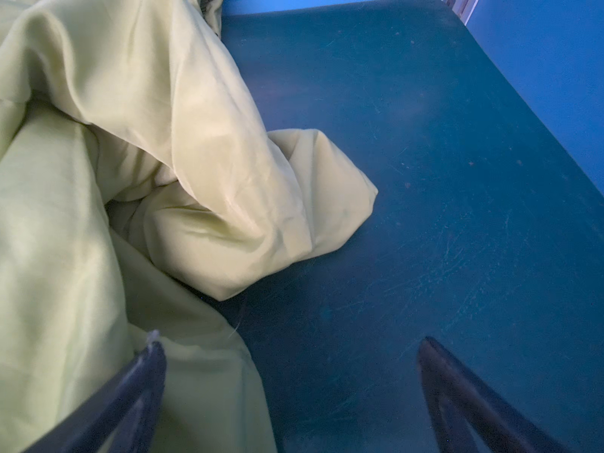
quick q: pixel (119, 158) farther from cam than pixel (498, 70)? Yes or no?
Answer:
No.
does pixel (426, 61) sit further than 500 millimetres away from the lens
Yes or no?
Answer:
No.
How far is pixel (228, 111) away from pixel (426, 61)?
Answer:
271 millimetres.
Pixel (514, 58) and pixel (555, 248): which of them is farther from the lens?
Answer:
Pixel (514, 58).
Report the depth value at pixel (228, 111).
Answer:
108 millimetres.
Let me know whether pixel (398, 91) is farther from the camera than 100 millimetres. Yes or no?
Answer:
Yes.
